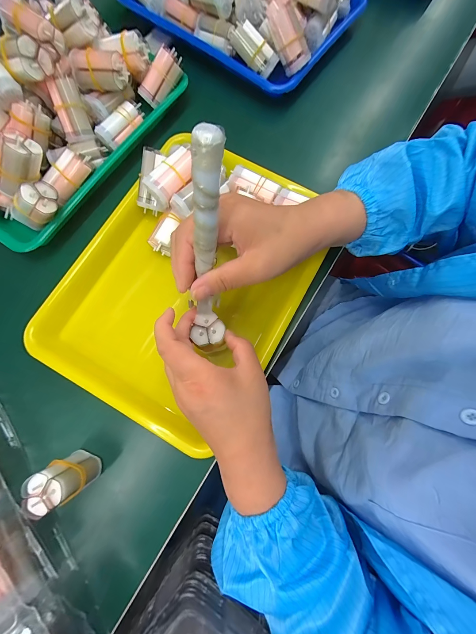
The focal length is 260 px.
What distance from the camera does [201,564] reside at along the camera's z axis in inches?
14.88

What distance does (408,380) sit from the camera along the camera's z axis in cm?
23.8

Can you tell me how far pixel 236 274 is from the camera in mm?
202

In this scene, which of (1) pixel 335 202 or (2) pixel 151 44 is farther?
(2) pixel 151 44

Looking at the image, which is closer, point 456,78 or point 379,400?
point 379,400

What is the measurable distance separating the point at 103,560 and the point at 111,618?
46 mm

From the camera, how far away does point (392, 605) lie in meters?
0.194

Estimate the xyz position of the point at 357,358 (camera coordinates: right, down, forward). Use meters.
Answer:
(0.136, 0.047, 0.291)

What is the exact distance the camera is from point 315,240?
0.705 ft

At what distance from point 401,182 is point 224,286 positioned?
181 mm

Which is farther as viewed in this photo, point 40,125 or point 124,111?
point 124,111

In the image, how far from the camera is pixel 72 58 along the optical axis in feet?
1.023

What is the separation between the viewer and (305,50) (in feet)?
1.154

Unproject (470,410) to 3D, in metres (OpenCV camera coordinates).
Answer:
(0.172, 0.069, 0.190)

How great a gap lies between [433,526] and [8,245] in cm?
46.9

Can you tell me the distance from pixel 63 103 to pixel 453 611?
0.561 meters

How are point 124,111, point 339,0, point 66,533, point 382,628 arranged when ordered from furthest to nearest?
point 339,0
point 124,111
point 66,533
point 382,628

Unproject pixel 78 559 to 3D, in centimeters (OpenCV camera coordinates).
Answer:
(-16.3, 24.8, 26.2)

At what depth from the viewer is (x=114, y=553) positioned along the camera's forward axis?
0.273 meters

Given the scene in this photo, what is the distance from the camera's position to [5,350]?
317 mm

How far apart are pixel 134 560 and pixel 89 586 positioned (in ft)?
0.140

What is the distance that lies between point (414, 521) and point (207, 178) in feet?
0.814

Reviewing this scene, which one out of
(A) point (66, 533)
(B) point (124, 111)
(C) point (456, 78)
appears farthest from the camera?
(C) point (456, 78)
